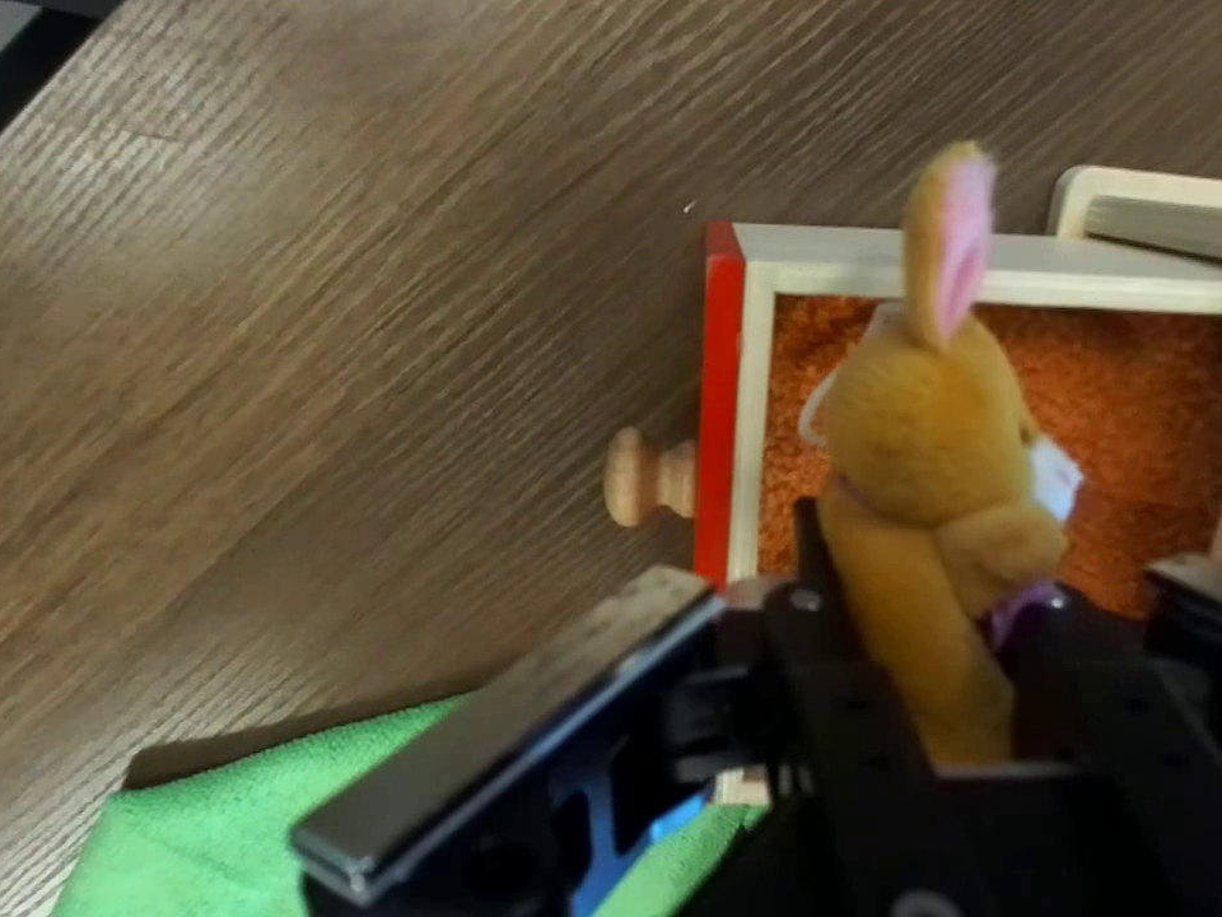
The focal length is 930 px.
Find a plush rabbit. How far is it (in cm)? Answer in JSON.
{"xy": [945, 539], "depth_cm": 13.1}
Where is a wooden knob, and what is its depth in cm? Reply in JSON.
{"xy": [649, 475], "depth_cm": 25.5}
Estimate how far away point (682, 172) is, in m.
0.239
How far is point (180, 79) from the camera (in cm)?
22.1
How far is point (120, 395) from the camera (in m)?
0.244
